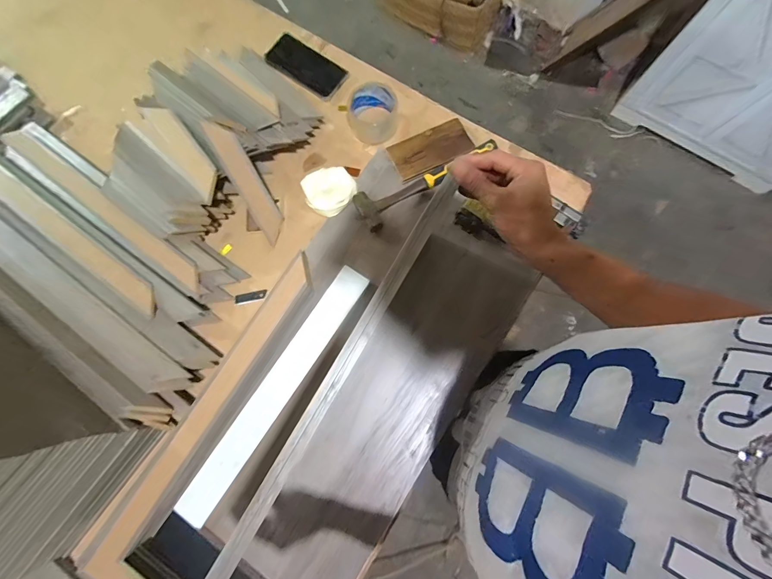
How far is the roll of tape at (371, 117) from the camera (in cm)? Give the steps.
Edges: (371, 82), (371, 145)
Actual size parallel to the image plane ≈ 12.1 cm
Size in the image = 145 − 82 = 63 px
Focal length ≈ 330 px
Distance from the camera = focal length × actual size / size in the image = 330 × 12.1 / 63 = 63.4 cm
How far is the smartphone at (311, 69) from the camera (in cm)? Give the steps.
Edges: (272, 45), (339, 87)
Actual size parallel to the image plane ≈ 15.9 cm
Size in the image = √((339 − 272)² + (87 − 45)²) = 79 px
Distance from the camera = focal length × actual size / size in the image = 330 × 15.9 / 79 = 66.4 cm
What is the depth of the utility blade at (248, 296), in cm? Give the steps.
Edges: (234, 300), (267, 293)
Actual size parallel to the image plane ≈ 6.0 cm
Size in the image = √((267 − 234)² + (300 − 293)²) = 34 px
Distance from the camera = focal length × actual size / size in the image = 330 × 6.0 / 34 = 58.2 cm
